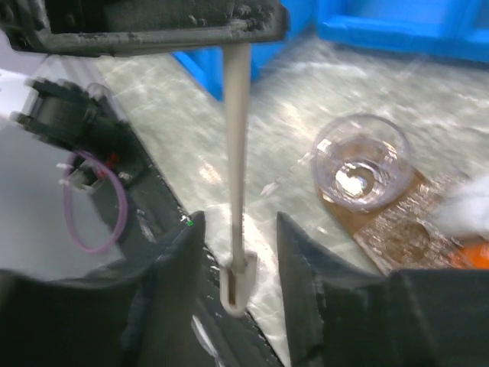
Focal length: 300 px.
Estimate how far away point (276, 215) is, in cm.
39.1
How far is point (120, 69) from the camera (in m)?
0.563
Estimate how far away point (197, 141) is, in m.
0.462
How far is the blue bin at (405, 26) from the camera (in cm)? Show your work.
True size ~ 15.4 cm
Edge pixels: (317, 27), (459, 27)
Size in the image = 459 - 317 = 142 px
Depth = focal length * true size / size in the image = 300 * 15.4 / 142 = 32.5 cm
